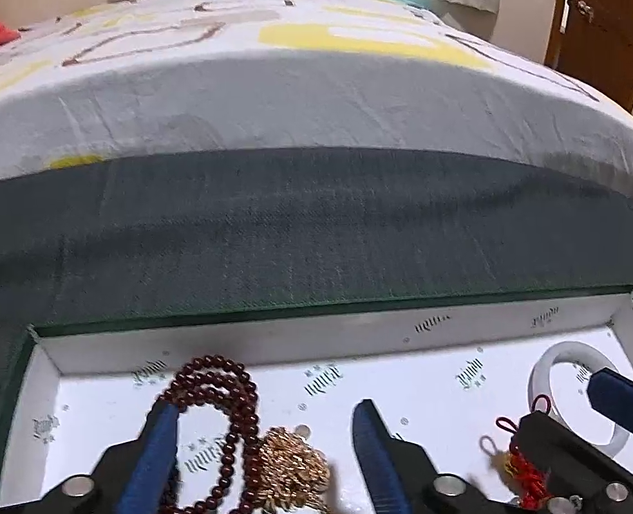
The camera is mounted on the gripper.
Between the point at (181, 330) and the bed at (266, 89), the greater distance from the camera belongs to the bed at (266, 89).
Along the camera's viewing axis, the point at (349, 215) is 28 cm out.
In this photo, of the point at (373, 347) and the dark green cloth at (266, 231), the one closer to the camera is the point at (373, 347).
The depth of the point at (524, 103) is 37 cm.
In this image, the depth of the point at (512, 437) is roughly 14 cm.
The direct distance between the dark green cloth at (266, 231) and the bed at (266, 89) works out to 17 cm.
